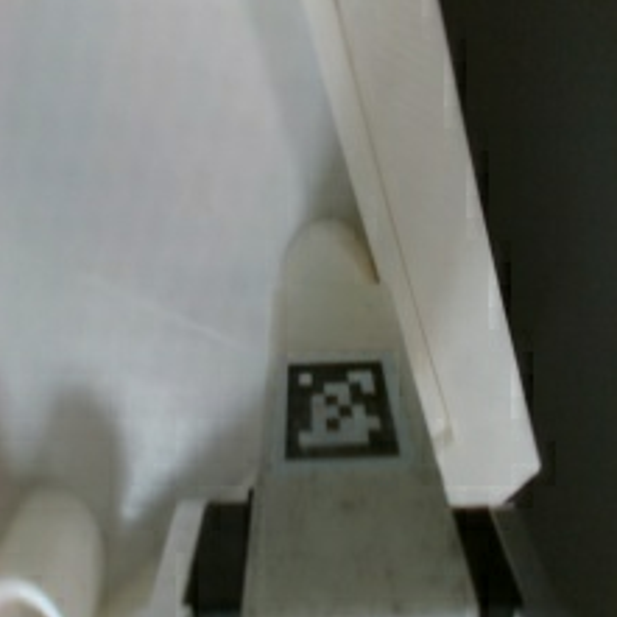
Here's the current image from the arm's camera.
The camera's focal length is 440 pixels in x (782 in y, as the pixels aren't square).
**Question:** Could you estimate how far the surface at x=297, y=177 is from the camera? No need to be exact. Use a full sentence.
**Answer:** From the viewpoint of this photo, the surface at x=297, y=177 is 133 mm away.

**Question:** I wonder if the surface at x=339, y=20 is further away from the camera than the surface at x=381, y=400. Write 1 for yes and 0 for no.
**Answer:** 1

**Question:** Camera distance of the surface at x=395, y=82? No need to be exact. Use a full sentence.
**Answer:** The camera depth at the surface at x=395, y=82 is 101 mm.

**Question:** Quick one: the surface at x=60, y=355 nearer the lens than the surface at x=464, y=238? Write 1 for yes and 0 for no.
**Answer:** 0

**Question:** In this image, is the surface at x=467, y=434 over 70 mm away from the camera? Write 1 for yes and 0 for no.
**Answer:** 1

